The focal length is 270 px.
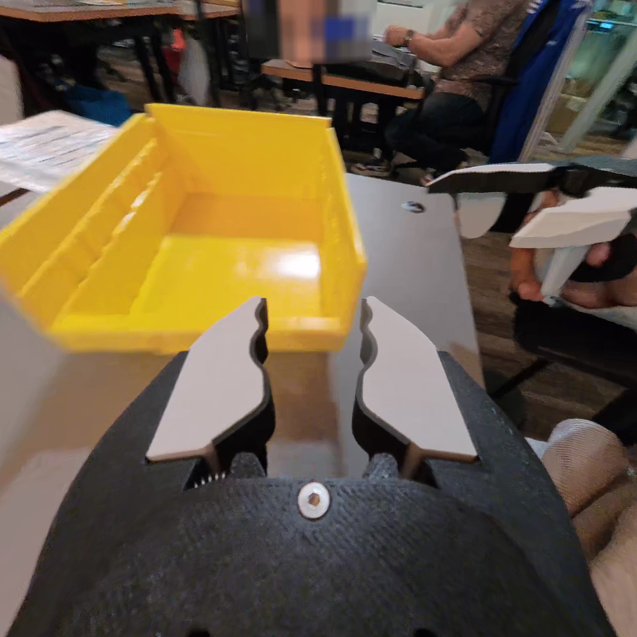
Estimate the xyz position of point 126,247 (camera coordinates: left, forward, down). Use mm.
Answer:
(181, 252, -67)

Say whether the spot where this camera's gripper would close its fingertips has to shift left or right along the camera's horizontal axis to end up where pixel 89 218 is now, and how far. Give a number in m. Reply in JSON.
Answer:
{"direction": "left", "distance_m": 0.178}

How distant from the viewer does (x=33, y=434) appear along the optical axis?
18.3cm

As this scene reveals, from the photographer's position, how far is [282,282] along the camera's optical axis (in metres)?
0.292

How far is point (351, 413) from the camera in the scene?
0.688 ft

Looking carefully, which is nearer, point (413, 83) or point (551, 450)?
point (551, 450)

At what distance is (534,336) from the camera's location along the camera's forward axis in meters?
0.234

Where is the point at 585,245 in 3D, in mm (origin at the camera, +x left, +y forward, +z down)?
(-157, 157, -43)

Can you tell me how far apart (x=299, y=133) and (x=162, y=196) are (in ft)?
0.609

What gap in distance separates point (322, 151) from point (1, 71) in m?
2.462

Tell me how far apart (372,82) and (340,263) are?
1.433 metres

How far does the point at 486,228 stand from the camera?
0.789 ft

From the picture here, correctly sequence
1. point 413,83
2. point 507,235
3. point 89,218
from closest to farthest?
point 89,218 < point 413,83 < point 507,235

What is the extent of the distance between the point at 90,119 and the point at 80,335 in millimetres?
2681

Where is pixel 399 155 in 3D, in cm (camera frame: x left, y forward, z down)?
(-68.7, 226.5, -138.2)

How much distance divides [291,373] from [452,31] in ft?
6.954

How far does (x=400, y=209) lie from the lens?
41.1 cm

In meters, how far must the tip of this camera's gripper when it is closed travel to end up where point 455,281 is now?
0.242

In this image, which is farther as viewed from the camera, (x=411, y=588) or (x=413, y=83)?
(x=413, y=83)

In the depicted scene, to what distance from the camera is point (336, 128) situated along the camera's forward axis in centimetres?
147.9

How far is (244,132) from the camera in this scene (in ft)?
1.096

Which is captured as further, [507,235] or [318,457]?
[507,235]

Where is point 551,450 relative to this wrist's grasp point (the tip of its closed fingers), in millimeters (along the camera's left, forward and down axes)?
(-240, 129, 144)

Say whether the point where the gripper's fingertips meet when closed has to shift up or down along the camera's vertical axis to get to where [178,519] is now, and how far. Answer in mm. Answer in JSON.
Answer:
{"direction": "down", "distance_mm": 45}

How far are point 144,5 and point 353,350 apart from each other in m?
2.843

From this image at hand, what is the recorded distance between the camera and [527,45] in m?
1.365

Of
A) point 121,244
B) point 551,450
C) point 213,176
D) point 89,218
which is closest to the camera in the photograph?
point 89,218
